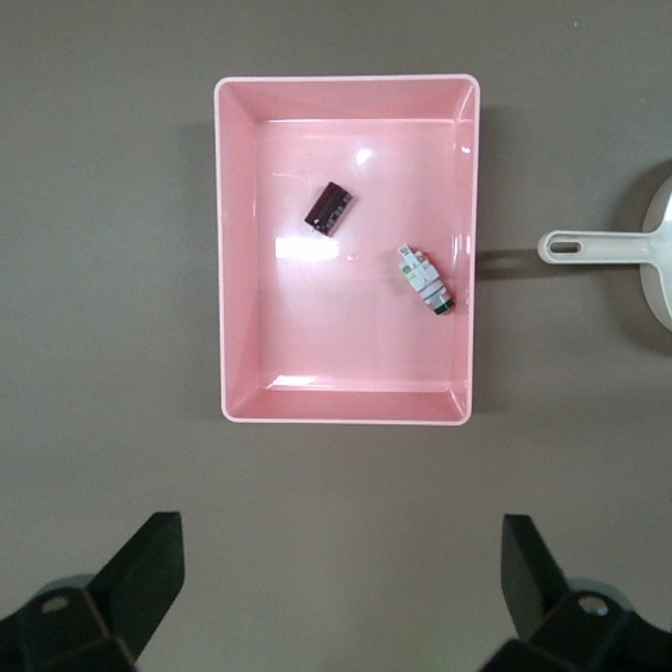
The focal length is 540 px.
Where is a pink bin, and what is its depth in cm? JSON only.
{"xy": [331, 339], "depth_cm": 61.6}
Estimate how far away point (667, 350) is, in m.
0.605
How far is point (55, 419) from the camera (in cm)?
63.8
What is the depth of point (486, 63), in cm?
57.9
